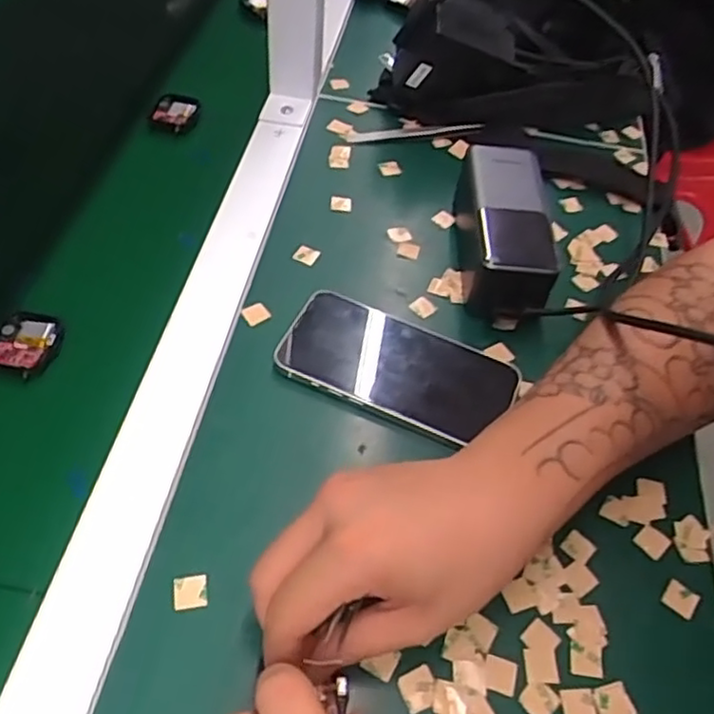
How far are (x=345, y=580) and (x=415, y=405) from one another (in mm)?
157

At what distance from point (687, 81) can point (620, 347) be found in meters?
1.04

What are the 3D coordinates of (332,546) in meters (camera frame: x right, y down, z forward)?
(-0.010, 0.075, 0.268)

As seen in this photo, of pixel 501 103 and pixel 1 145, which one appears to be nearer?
pixel 501 103

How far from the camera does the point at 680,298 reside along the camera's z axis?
1.236 feet

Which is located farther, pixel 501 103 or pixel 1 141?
pixel 1 141

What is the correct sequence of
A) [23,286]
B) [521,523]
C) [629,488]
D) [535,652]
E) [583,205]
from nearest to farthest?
[521,523] < [535,652] < [629,488] < [583,205] < [23,286]

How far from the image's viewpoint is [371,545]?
0.872ft

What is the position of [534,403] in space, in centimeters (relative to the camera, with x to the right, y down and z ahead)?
(9.0, 2.4, 34.5)

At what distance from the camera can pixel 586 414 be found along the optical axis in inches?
13.01

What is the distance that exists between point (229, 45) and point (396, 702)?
67.0cm

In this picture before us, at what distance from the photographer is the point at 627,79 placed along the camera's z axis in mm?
574

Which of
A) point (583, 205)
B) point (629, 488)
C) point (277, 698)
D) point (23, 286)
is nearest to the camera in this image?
point (277, 698)

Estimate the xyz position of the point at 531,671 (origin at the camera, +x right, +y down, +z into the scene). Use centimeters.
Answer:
(8.4, 15.2, 32.7)

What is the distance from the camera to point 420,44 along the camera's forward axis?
1.824 feet

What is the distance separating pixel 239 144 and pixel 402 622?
440mm

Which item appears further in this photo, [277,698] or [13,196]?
[13,196]

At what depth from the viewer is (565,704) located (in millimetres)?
320

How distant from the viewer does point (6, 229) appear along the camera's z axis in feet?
3.06

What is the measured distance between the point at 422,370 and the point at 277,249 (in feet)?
0.48

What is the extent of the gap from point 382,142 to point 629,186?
0.21 meters

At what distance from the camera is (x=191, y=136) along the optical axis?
57.8cm

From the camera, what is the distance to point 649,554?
373 mm
